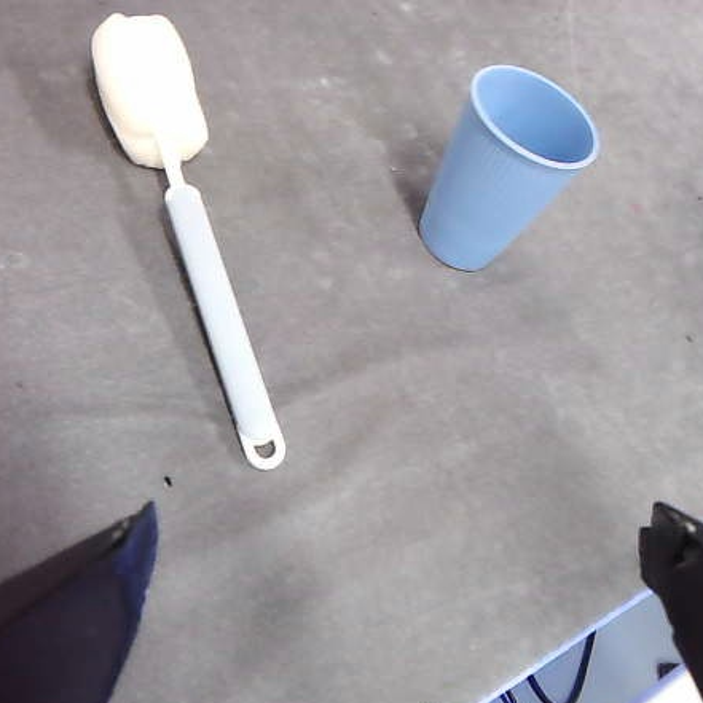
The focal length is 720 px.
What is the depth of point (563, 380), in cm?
46.3
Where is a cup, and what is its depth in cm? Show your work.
Location: (504, 168)
Endpoints: (475, 269), (549, 79)
Size in pixels = √((549 - 475)² + (269 - 79)²) = 204 px
Real size ≈ 12.3 cm
Distance from the camera = focal length · real size / size in pixels = 720 · 12.3 / 204 = 43.4 cm
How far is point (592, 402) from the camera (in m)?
0.46
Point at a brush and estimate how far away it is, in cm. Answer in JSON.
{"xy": [209, 287], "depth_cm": 36.9}
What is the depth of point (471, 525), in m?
0.38
